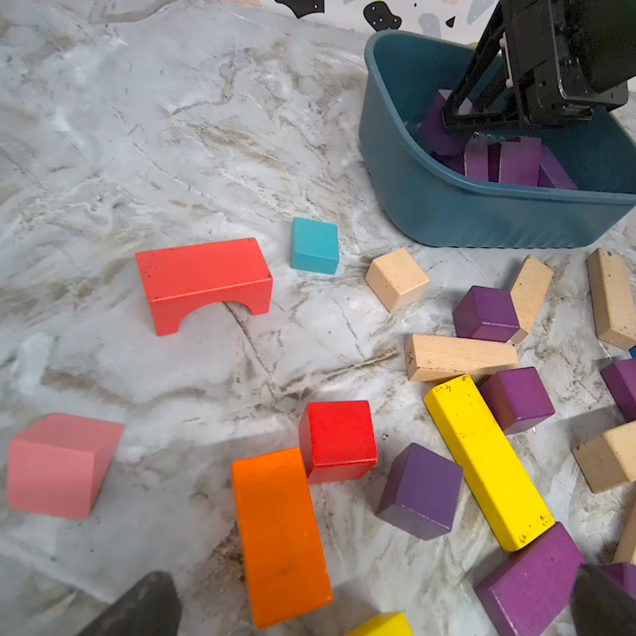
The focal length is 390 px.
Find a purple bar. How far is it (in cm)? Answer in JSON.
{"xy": [528, 585], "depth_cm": 18.9}
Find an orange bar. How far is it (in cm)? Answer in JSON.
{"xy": [278, 534], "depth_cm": 15.3}
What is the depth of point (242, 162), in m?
0.27
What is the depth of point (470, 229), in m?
0.28
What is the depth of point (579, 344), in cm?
29.9
